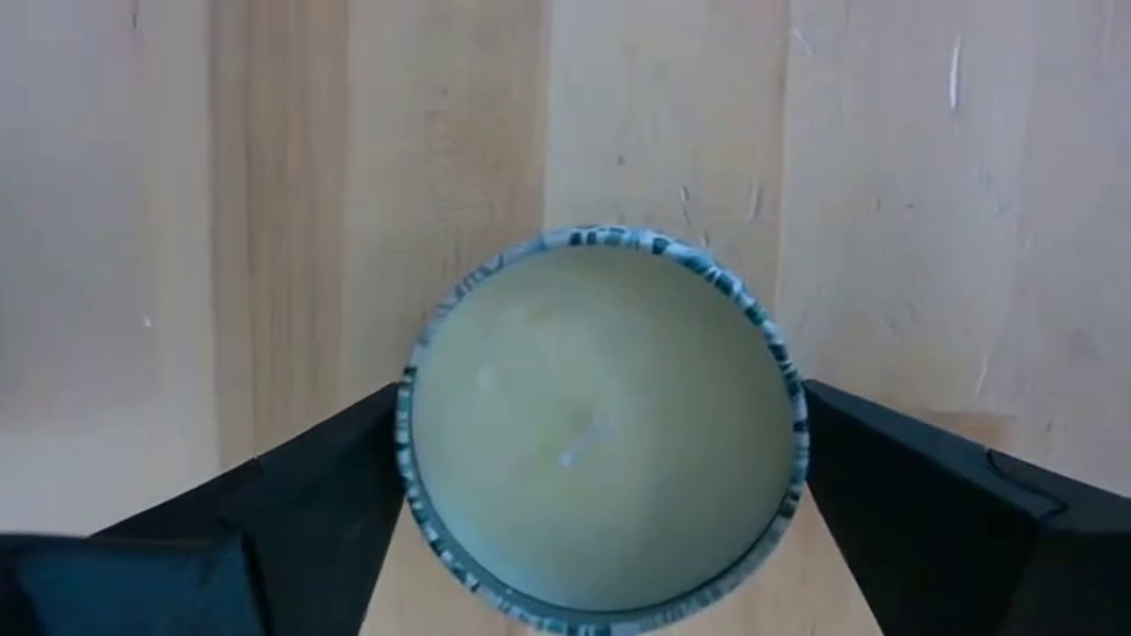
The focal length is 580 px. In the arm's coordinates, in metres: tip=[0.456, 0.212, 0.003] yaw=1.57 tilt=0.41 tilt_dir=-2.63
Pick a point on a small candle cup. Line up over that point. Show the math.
Small candle cup: at (603, 431)
Where the gripper would land: (618, 412)
Gap right in the image ~ -0.001 m
Gap up in the image ~ -0.001 m
Image right, in the arm's axes = (cos(yaw), sin(yaw)) = (cos(1.57), sin(1.57)) = (0.001, 1.000)
Image up, in the arm's axes = (-sin(yaw), cos(yaw)) = (-1.000, 0.001)
Move = gap right * image right + gap up * image up = -0.001 * (0.001, 1.000) + (-0.001) * (-1.000, 0.001) = (0.001, -0.001) m
New position = tip + move = (0.456, 0.212) + (0.001, -0.001) = (0.457, 0.211) m
Length of the move = sqrt(0.001**2 + (-0.001)**2) = 0.001 m
Lined up before moving (within 0.02 m)? 0.001 < 0.02, so yes
